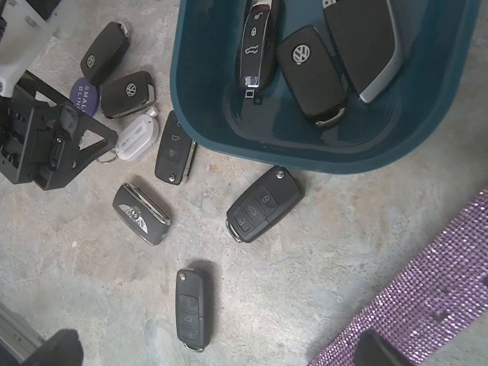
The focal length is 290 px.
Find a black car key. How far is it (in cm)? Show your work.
Position in the image: (273, 194)
Edges: (247, 189), (277, 222)
Size in the image = sqrt((277 - 247)^2 + (222 - 189)^2) = 45 px
Real size: about 3.4 cm
Depth = focal length * real size / size in the image = 290 * 3.4 / 45 = 21.9 cm
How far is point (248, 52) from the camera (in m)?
0.232
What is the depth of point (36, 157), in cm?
24.4
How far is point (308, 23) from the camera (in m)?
0.231
